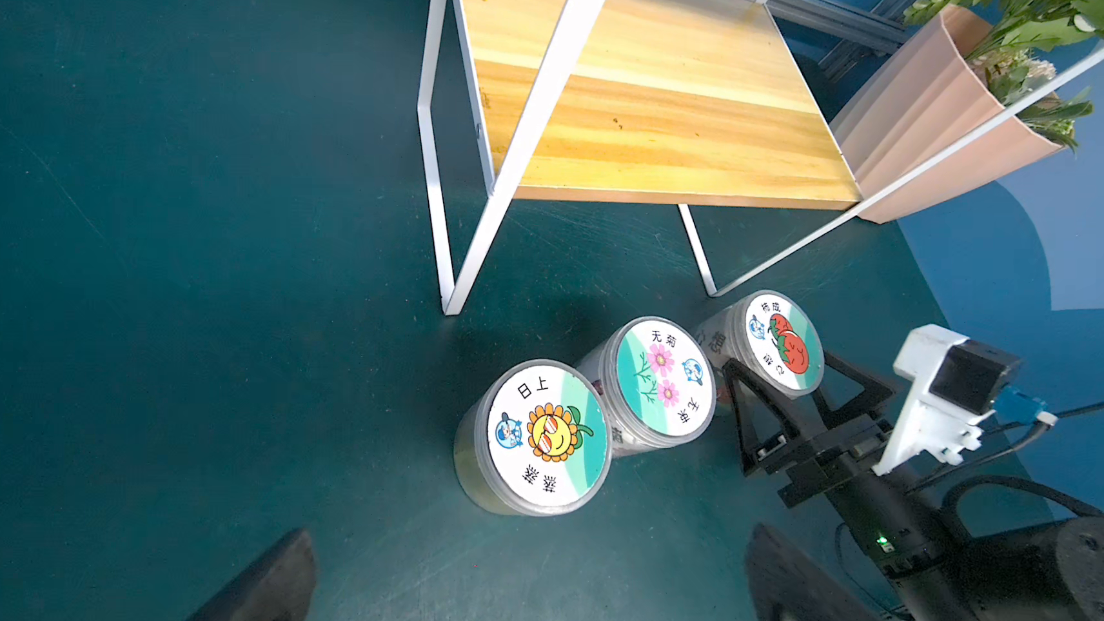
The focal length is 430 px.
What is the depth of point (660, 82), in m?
0.282
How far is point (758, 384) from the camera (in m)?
0.312
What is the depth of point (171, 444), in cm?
25.2
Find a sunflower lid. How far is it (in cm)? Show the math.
Position in the image: (545, 416)
Endpoints: (490, 456), (602, 413)
Size in the image = sqrt((602 - 490)**2 + (456 - 413)**2) = 120 px
Actual size ~ 7.1 cm
Distance from the camera = focal length * actual size / size in the image = 430 * 7.1 / 120 = 25.4 cm
